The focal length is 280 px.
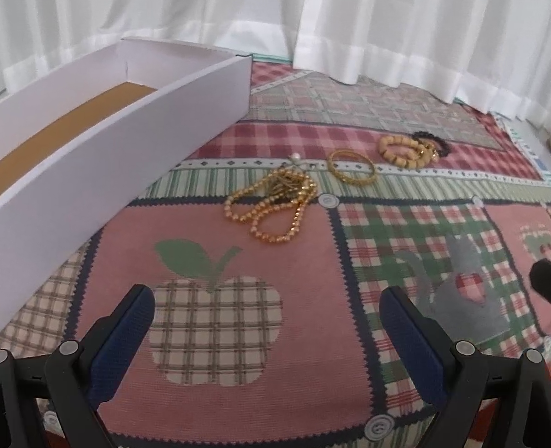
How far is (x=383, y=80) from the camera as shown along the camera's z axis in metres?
0.584

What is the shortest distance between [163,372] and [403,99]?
655mm

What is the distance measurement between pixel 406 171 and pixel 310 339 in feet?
0.915

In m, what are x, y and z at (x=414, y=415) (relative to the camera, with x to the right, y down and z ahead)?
(0.111, 0.153, 0.164)

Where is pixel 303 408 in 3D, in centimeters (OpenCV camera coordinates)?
(2.1, 13.2, 17.0)

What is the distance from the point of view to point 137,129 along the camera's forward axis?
0.787 feet

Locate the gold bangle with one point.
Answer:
(352,174)

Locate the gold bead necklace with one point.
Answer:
(272,203)

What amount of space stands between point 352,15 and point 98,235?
1.933 ft

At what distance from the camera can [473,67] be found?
1.753 ft

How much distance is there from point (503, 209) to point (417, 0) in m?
0.487

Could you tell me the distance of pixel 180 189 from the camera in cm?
30.0

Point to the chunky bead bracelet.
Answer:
[402,146]

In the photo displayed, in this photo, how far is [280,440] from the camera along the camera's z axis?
153 mm

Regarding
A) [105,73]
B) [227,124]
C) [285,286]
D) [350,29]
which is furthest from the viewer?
[350,29]

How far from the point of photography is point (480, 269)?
0.267 metres

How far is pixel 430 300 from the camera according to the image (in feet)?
0.781

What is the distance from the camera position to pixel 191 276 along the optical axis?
235mm

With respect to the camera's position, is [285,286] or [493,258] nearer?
[285,286]

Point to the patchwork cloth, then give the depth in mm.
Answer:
(222, 400), 168 mm

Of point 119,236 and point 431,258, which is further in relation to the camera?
point 431,258

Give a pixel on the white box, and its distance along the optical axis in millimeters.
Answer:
[85,181], 210 millimeters
